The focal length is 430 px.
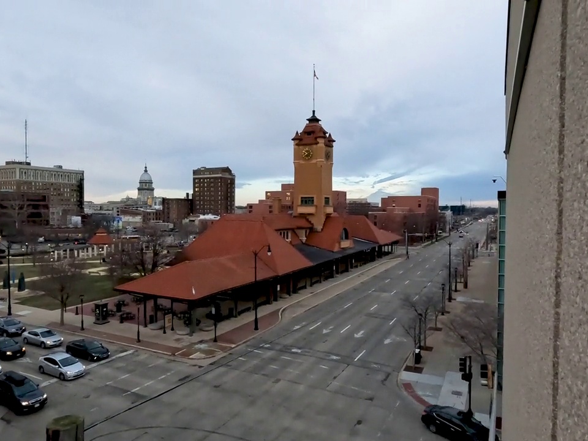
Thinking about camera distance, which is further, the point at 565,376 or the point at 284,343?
the point at 284,343

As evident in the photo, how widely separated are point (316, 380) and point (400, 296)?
63.0 feet

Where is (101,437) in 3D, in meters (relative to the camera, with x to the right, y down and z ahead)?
(-6.40, 7.22, 13.96)

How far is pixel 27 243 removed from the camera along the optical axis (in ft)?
214

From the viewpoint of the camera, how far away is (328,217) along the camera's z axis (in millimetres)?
52744

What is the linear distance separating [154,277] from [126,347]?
218 inches

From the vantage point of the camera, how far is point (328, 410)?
15883mm

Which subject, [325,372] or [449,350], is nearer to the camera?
[325,372]

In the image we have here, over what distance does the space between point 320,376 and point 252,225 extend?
21624mm

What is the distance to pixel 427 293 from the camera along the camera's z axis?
3632 cm

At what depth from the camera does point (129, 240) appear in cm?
5888

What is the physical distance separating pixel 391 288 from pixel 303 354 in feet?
65.9

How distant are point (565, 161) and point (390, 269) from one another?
5206 centimetres

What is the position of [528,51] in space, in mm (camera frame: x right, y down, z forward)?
(1379, -992, 2552)

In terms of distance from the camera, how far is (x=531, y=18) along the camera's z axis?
2208 millimetres

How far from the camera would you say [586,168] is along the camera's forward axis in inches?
41.3

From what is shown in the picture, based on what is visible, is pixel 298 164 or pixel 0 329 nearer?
pixel 0 329

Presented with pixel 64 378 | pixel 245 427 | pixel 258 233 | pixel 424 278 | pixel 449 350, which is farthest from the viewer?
pixel 424 278

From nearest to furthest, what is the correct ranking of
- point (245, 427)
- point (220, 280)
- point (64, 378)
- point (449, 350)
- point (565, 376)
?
point (565, 376), point (245, 427), point (64, 378), point (449, 350), point (220, 280)

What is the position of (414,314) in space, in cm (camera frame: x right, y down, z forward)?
(806, 628, 2874)

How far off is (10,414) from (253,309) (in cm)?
1809

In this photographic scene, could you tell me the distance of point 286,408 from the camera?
16031 mm

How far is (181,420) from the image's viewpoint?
49.5 ft
